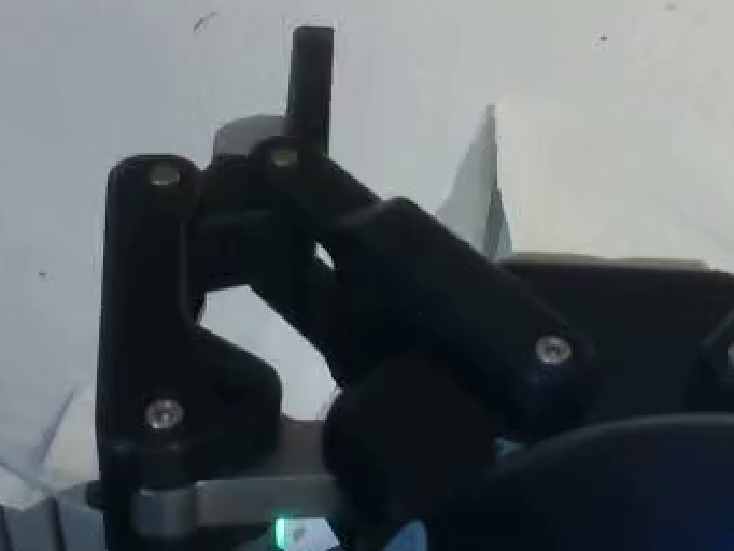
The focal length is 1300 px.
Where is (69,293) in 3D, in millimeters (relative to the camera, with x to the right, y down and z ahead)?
(-179, 11, 793)

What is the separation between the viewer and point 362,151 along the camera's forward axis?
0.702 m

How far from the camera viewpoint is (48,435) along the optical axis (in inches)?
35.41

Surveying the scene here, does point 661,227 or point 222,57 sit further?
point 661,227

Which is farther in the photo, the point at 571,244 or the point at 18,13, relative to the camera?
the point at 571,244

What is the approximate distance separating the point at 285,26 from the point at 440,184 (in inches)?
5.19

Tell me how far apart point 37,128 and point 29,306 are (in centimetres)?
14.8

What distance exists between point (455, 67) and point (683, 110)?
0.122m

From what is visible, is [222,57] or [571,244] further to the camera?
[571,244]

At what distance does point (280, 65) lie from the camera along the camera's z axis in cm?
66.1

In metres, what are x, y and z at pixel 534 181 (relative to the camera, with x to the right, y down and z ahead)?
(0.090, -0.050, 0.701)

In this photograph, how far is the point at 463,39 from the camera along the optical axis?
64.6cm

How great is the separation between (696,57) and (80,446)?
0.493 m

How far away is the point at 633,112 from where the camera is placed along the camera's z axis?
2.222 ft

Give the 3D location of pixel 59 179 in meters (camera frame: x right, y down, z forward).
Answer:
(-0.170, -0.053, 0.725)

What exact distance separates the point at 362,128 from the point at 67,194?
6.82 inches

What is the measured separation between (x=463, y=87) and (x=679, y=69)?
4.27 inches

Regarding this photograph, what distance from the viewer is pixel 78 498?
3.113 feet

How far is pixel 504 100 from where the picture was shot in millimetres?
673

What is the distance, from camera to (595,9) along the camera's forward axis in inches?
24.82

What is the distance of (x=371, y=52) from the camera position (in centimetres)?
65.4
